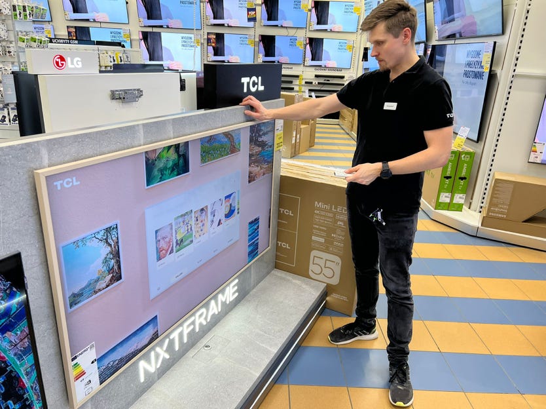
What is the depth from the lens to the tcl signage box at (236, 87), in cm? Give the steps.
Opposite edges: (203, 84), (281, 84)
Actual size across the view: about 37.1 cm
Size in the image = 281 - 203 = 78 px
Focal length: about 390 px
Distance from the camera = focal length * actual size / size in the image = 390 * 37.1 / 78 = 185.5 cm
